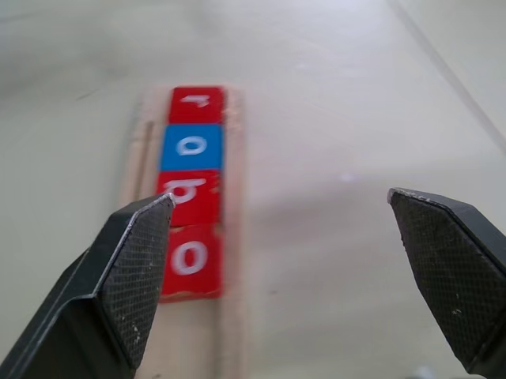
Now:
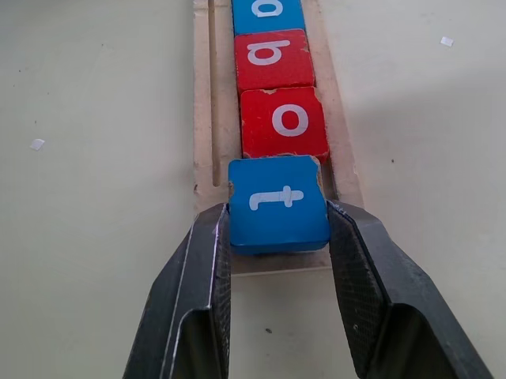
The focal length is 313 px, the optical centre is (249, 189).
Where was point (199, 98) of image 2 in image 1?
hidden
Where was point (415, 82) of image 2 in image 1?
[304, 236]
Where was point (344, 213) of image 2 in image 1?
on the gripper
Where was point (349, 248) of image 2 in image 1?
on the gripper
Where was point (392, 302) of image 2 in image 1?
on the gripper
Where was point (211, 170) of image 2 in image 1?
hidden
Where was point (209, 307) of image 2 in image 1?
on the gripper
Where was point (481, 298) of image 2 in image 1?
out of view
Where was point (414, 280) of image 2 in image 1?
on the gripper
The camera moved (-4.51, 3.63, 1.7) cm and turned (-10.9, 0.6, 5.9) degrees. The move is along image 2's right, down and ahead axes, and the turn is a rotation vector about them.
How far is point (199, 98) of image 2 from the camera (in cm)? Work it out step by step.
Match in image 1: hidden, so can't triangulate
Depth ≈ 12.6 cm
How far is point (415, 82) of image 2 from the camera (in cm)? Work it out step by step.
Match in image 1: (304, 236)
Lens distortion: small
Without the rotation = (304, 236) rotated by (10.9, -0.6, -5.9) degrees = (302, 171)
Shift in x = 302 − 415 = -113 px
Pixels from centre = 302 − 249 = 53 px
Depth = (focal length × move right − pixels from centre × move ahead) ÷ shift = (313 × (-4.51) − 53 × 1.7) ÷ (-113) = (-1411.63 − 90.1) ÷ (-113) = -1501.73 ÷ (-113) = 13.3 cm
